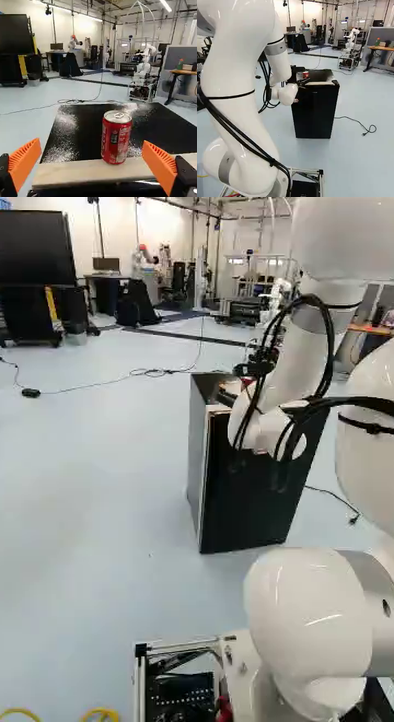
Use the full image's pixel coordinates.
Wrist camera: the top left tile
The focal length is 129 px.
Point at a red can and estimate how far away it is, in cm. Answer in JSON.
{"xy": [117, 140], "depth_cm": 24.0}
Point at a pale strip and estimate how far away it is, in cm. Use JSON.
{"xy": [72, 174], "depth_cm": 25.0}
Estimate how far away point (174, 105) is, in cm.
284.3
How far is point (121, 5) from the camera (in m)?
7.225
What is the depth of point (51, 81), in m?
4.778
